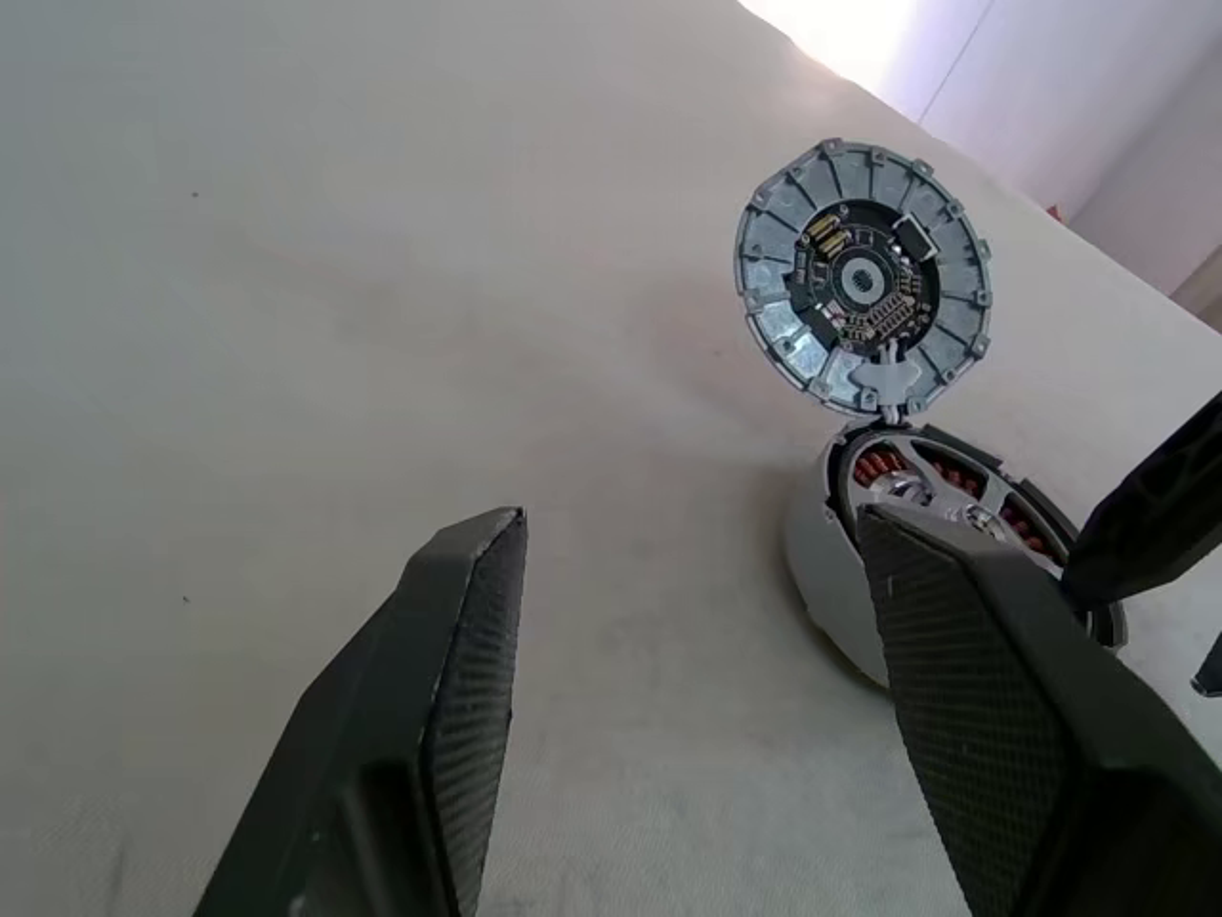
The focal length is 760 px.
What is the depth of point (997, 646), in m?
0.07
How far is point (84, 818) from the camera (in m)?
0.11
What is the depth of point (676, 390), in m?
0.23
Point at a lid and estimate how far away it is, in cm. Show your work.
Location: (860, 256)
Opposite edges: (779, 173), (948, 385)
Apparent size = √((948 - 779)² + (385 - 173)²) = 271 px
Physical size ≈ 7.7 cm
Distance = focal length × physical size / apparent size = 760 × 7.7 / 271 = 21.6 cm
